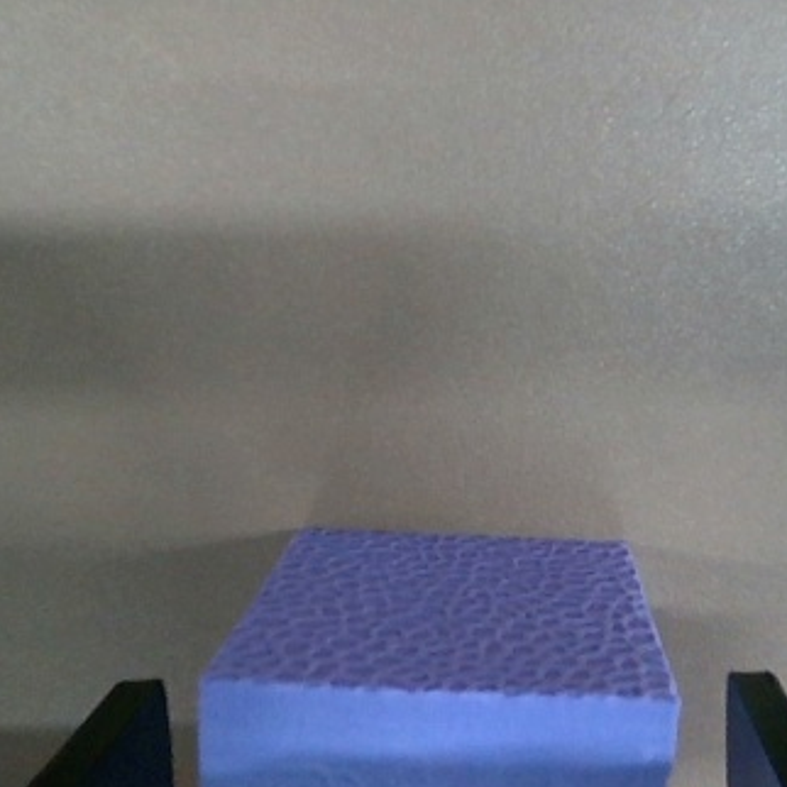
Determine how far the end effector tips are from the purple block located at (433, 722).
52 mm
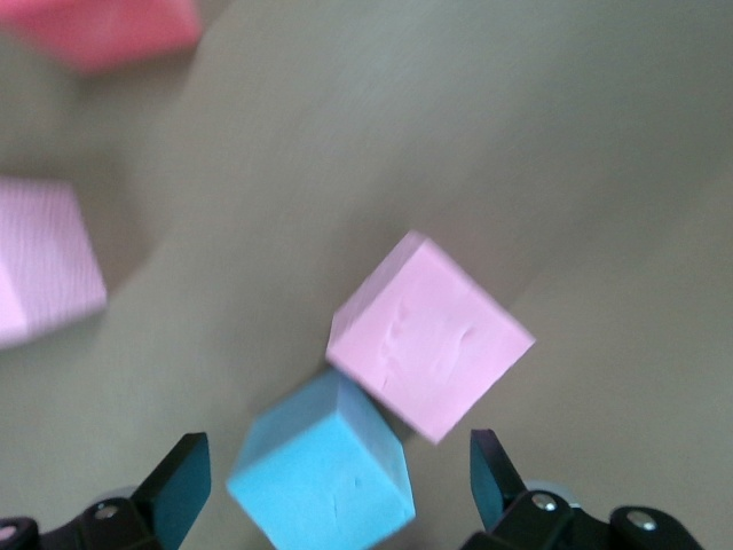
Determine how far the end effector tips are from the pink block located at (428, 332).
54 mm
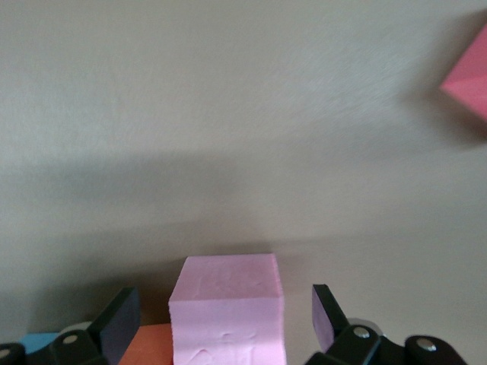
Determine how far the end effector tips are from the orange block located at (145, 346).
78 mm
